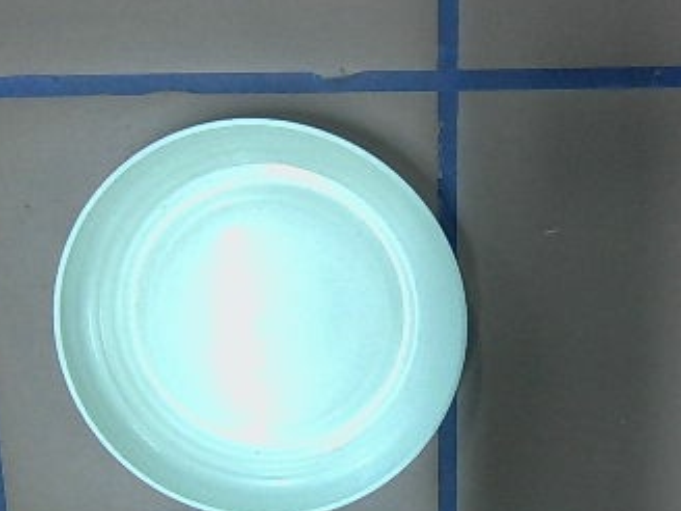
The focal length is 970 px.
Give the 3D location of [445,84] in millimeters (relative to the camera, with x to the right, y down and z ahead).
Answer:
(50, -80, 459)

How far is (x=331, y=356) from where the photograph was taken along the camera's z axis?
0.481 metres

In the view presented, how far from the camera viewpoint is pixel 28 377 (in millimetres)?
504

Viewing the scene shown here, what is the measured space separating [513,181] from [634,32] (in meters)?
0.088

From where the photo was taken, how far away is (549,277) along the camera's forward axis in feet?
1.549

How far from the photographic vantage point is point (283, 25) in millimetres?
461

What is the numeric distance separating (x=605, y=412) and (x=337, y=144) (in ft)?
0.627

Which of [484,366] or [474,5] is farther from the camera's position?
[484,366]

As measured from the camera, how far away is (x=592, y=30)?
0.449m

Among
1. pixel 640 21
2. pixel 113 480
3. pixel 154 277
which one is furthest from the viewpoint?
pixel 113 480

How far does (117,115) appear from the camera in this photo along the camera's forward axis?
47.5 cm

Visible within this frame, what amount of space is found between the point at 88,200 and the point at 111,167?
0.066 ft

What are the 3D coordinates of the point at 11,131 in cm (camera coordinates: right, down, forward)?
(-15.6, -5.9, 48.1)

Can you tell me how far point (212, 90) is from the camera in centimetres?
46.9

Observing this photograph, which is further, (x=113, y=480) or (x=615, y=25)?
(x=113, y=480)

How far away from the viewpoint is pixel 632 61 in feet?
1.477

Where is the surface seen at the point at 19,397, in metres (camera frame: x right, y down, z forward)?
(-0.163, 0.073, 0.506)

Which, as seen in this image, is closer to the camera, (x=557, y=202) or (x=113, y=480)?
(x=557, y=202)

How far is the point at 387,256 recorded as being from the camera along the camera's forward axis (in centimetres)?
46.7

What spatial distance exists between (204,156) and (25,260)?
4.27 inches

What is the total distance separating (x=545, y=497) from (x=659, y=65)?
223 mm

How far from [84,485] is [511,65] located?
0.997 ft

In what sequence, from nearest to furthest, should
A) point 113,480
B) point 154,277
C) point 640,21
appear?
1. point 640,21
2. point 154,277
3. point 113,480
